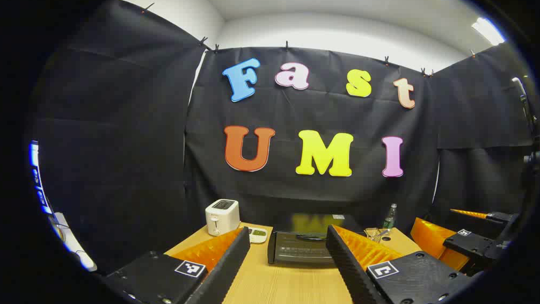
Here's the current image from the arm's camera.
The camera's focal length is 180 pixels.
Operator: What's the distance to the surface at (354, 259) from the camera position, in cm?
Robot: 7.5 cm.
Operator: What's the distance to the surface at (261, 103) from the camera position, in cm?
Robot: 102.8 cm.
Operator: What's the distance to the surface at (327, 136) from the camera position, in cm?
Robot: 96.9 cm.
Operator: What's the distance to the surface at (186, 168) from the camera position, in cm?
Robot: 99.1 cm.
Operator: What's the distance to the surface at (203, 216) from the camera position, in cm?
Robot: 99.8 cm.
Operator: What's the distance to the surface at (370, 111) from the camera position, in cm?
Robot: 93.2 cm.
